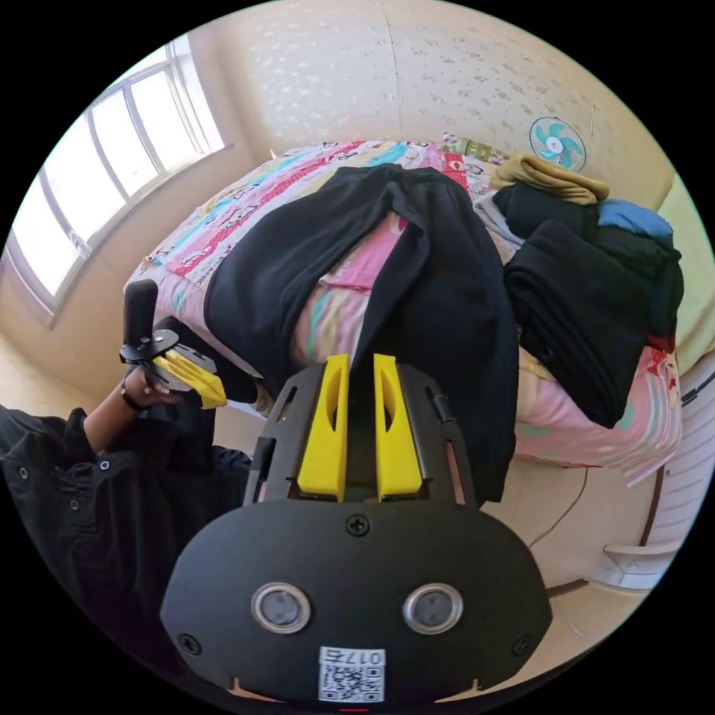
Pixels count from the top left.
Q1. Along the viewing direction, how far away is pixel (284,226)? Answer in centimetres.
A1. Maybe 42.0 cm.

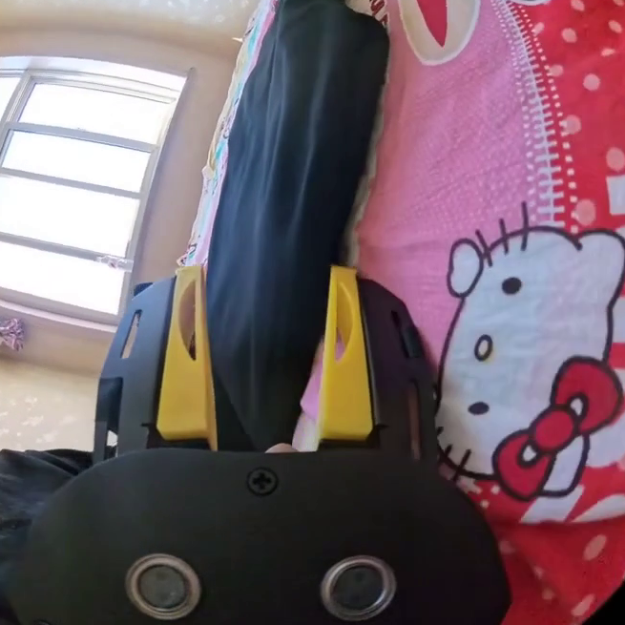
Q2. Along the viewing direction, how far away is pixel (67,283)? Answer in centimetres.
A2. Maybe 127.7 cm.

